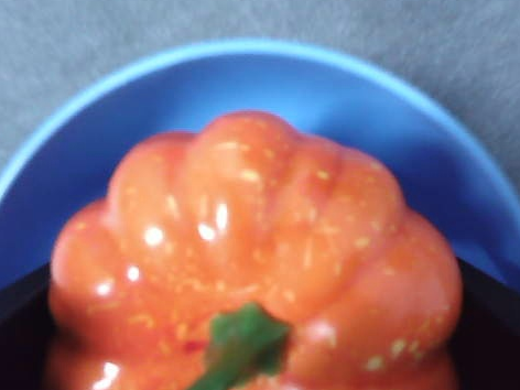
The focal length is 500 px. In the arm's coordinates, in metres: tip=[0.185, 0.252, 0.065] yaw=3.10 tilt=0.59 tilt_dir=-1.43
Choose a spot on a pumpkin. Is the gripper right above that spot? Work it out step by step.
Pumpkin: pixel (256, 253)
Spot straight below the gripper: (257, 259)
Gap right in the picture ≈ 0.005 m
Gap up in the picture ≈ 0.002 m
Picture right, in the arm's axes = (cos(yaw), sin(yaw)) = (cos(3.10), sin(3.10)) = (-0.999, 0.042)
Picture up, in the arm's axes = (-sin(yaw), cos(yaw)) = (-0.042, -0.999)
Move = gap right × picture right + gap up × picture up = 0.005 × (-0.999, 0.042) + 0.002 × (-0.042, -0.999) = (-0.005, -0.002) m
Target = tip + move = (0.185, 0.252) + (-0.005, -0.002) = (0.180, 0.250) m
Distance to move = √((-0.005)² + (-0.002)²) = 0.005 m
Lined up (within 0.02 m)? 0.005 < 0.02, so yes
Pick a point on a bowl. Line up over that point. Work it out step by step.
Bowl: pixel (58, 163)
Spot straight below the gripper: (257, 259)
Gap right in the picture ≈ -0.051 m
Gap up in the picture ≈ 0.023 m
Picture right, in the arm's axes = (cos(yaw), sin(yaw)) = (cos(3.10), sin(3.10)) = (-0.999, 0.042)
Picture up, in the arm's axes = (-sin(yaw), cos(yaw)) = (-0.042, -0.999)
Move = gap right × picture right + gap up × picture up = -0.051 × (-0.999, 0.042) + 0.023 × (-0.042, -0.999) = (0.050, -0.025) m
Target = tip + move = (0.185, 0.252) + (0.050, -0.025) = (0.235, 0.227) m
Distance to move = √(0.050² + (-0.025)²) = 0.056 m
Lined up before the move (within 0.02 m)? 0.056 ≥ 0.02, so no
